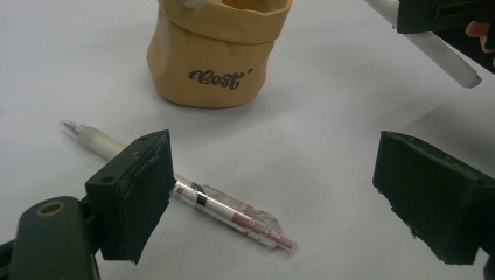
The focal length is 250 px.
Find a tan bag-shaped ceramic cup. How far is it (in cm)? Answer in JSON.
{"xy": [210, 48], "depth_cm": 14.1}
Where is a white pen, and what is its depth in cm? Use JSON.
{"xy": [251, 221], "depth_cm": 13.7}
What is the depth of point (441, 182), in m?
0.071
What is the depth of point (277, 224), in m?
0.143
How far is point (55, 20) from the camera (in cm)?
20.0
